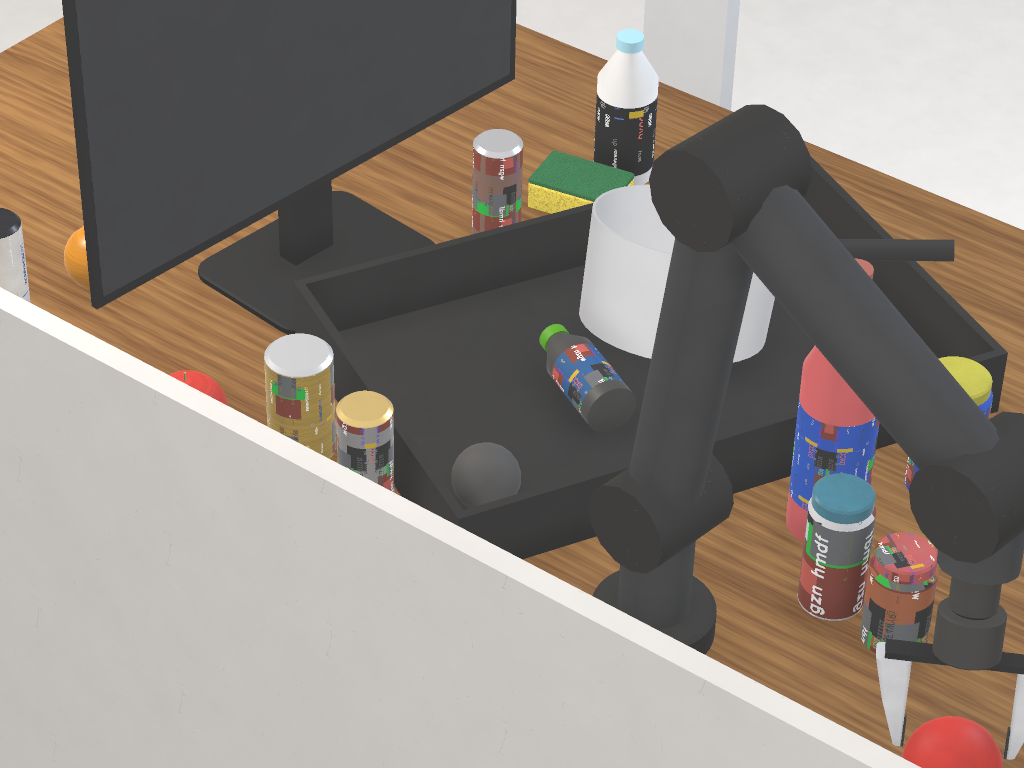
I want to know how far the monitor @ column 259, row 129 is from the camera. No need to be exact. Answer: approximately 2.7 m
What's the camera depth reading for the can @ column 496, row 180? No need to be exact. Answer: approximately 2.8 m
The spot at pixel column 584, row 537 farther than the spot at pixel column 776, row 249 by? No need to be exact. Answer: approximately 0.5 m
